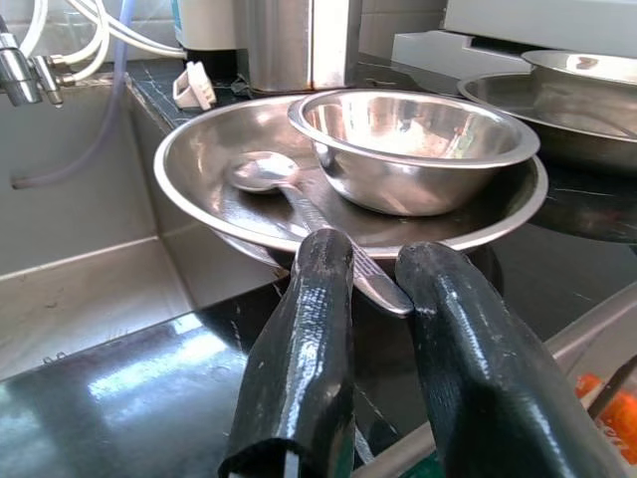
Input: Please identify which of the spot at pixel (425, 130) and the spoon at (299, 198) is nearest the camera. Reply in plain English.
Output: The spot at pixel (425, 130) and the spoon at (299, 198) differ in depth, and the closer of them is the spoon at (299, 198).
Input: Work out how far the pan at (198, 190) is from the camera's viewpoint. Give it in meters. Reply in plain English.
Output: The camera sees the pan at (198, 190) at a depth of 0.201 m.
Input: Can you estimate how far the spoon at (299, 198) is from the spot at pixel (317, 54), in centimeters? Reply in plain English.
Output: The distance of the spot at pixel (317, 54) from the spoon at (299, 198) is about 22.5 cm.
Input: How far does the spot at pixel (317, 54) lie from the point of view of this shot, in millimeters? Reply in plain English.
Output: The spot at pixel (317, 54) sits 363 mm from the camera.
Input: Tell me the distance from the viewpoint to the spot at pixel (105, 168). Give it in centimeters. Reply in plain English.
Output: The spot at pixel (105, 168) is at a depth of 49.0 cm.
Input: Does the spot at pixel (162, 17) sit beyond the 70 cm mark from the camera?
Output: No
